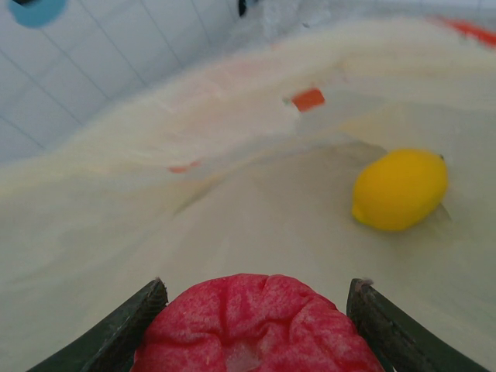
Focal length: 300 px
(1) What's the grasp width for the lemon?
Solution: 0.081 metres
